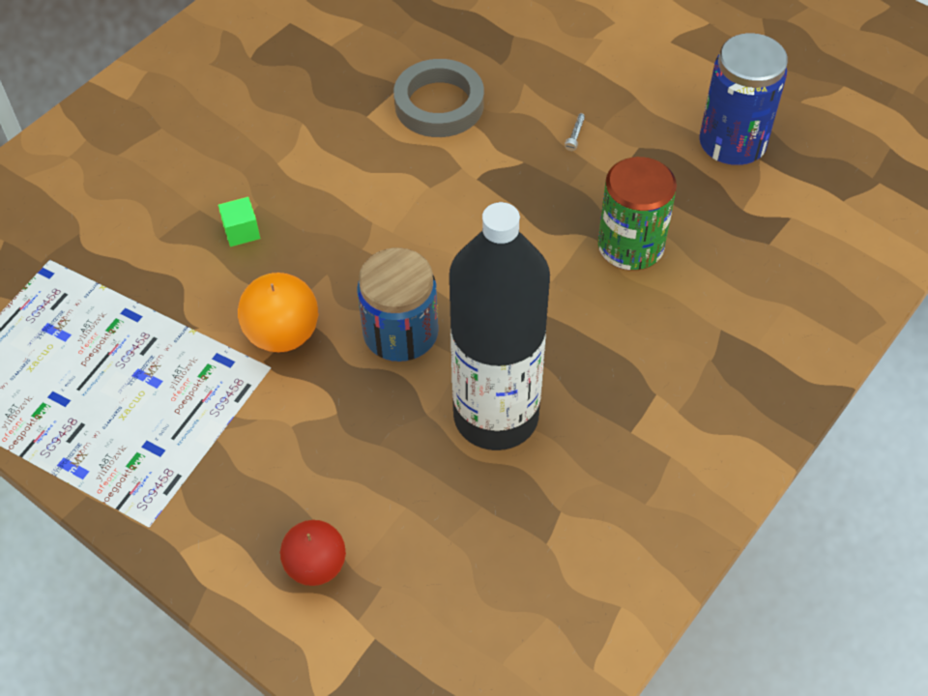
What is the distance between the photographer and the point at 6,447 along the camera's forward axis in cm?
126.2

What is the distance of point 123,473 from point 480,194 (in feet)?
1.67

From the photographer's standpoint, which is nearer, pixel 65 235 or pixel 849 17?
pixel 65 235

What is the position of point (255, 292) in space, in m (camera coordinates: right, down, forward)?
(-0.212, -0.057, 1.276)

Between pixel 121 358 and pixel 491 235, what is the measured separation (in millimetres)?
498

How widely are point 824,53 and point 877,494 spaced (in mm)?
831

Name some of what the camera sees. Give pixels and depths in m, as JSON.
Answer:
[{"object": "can", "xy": [636, 213], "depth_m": 1.295}]

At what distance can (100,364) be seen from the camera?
51.82 inches

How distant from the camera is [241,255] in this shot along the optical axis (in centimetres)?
139.6

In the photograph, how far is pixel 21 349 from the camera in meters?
1.33

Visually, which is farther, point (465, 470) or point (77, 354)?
point (77, 354)

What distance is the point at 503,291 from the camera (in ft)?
3.45

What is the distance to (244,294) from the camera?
1288 millimetres

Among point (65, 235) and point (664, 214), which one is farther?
point (65, 235)

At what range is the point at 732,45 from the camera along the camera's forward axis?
137.8cm

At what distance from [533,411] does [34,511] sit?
46.12 inches

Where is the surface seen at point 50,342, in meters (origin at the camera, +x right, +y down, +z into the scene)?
(-0.440, -0.006, 1.333)

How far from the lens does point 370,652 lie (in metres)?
1.14
